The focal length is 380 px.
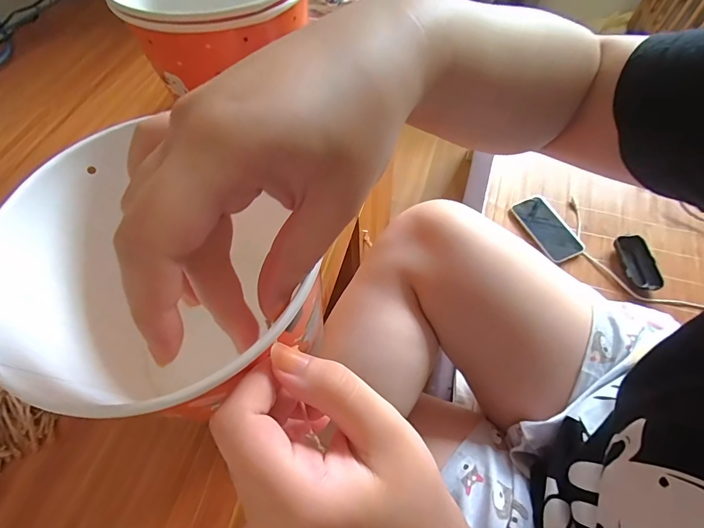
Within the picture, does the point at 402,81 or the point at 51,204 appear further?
the point at 51,204

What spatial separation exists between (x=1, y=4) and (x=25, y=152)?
72.4cm

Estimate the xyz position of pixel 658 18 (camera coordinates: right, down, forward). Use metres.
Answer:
(1.196, -0.958, 1.495)

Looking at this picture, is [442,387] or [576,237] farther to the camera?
[576,237]

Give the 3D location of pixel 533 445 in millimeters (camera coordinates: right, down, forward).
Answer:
(188, 188, 397)

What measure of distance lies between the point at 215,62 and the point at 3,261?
0.21 m

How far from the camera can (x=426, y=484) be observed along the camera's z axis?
16.8 cm

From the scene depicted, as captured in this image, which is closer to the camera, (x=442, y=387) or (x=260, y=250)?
(x=260, y=250)

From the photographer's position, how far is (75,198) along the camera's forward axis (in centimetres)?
21.9

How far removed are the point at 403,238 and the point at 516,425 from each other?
23.8 cm

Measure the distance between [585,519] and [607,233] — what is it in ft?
2.04

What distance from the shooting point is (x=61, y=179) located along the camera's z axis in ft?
0.70

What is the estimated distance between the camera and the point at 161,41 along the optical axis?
0.30 metres

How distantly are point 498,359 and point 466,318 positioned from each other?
0.193 ft

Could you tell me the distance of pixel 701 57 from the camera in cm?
23.0

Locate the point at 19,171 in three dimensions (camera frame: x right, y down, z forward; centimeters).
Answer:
(-35.0, -9.7, 40.3)

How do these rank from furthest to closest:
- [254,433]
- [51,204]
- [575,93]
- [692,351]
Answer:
[692,351] → [575,93] → [51,204] → [254,433]

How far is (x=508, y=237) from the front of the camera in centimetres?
46.2

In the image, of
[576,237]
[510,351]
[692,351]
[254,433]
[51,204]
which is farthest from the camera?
[576,237]

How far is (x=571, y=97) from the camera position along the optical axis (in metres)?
0.26

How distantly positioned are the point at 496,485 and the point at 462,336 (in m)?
0.15

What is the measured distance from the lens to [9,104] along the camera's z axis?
1.509 feet

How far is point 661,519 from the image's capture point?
242mm
